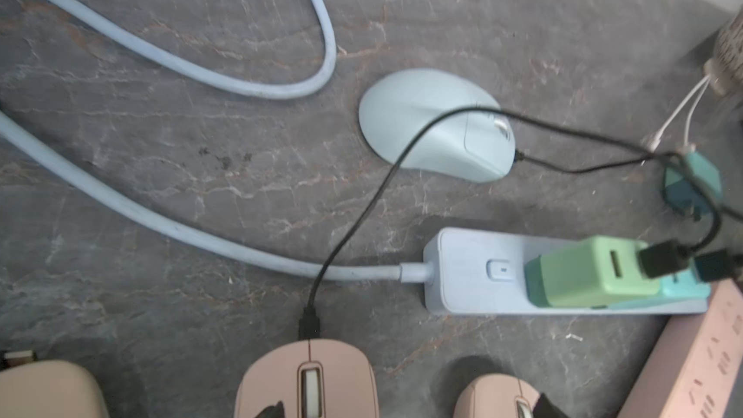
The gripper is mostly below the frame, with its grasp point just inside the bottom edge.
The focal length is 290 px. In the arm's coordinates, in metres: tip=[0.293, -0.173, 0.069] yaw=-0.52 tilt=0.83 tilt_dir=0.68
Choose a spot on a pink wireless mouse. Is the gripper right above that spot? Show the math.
Pink wireless mouse: pixel (332, 386)
Where the gripper would land: (376, 397)
Error right in the image ~ -0.020 m
Error up in the image ~ 0.005 m
Image right, in the arm's axes = (cos(yaw), sin(yaw)) = (cos(-0.52), sin(-0.52)) = (0.868, -0.497)
Image up, in the arm's axes = (-sin(yaw), cos(yaw)) = (0.497, 0.868)
Move = error right * image right + error up * image up = -0.020 * (0.868, -0.497) + 0.005 * (0.497, 0.868) = (-0.015, 0.014) m
Target = tip + move = (0.293, -0.173) + (-0.015, 0.014) = (0.278, -0.159) m
Length of the move = sqrt((-0.015)**2 + 0.014**2) = 0.021 m
Lined up (within 0.02 m)? 0.021 >= 0.02, so no
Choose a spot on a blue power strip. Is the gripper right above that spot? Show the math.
Blue power strip: pixel (472, 278)
Where the gripper would land: (376, 397)
Error right in the image ~ 0.052 m
Error up in the image ~ 0.053 m
Image right, in the arm's axes = (cos(yaw), sin(yaw)) = (cos(-0.52), sin(-0.52)) = (0.868, -0.497)
Image up, in the arm's axes = (-sin(yaw), cos(yaw)) = (0.497, 0.868)
Move = error right * image right + error up * image up = 0.052 * (0.868, -0.497) + 0.053 * (0.497, 0.868) = (0.071, 0.020) m
Target = tip + move = (0.293, -0.173) + (0.071, 0.020) = (0.364, -0.153) m
Length of the move = sqrt(0.071**2 + 0.020**2) = 0.074 m
Lined up (within 0.02 m)? 0.074 >= 0.02, so no
